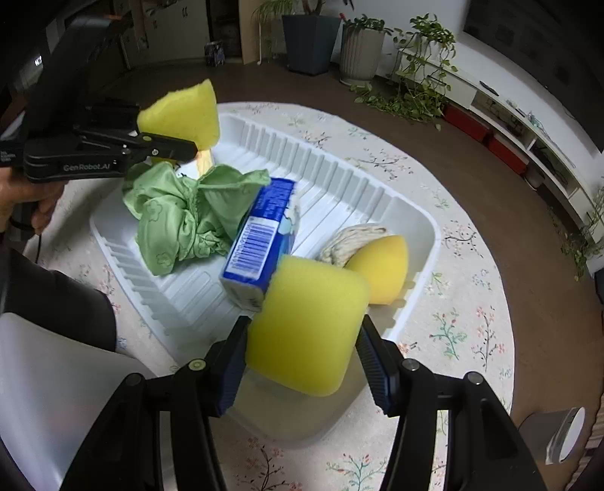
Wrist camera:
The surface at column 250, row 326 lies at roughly 10 centimetres from the camera.
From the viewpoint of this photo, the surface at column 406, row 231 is 18 centimetres away.
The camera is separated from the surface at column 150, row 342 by 14 centimetres.
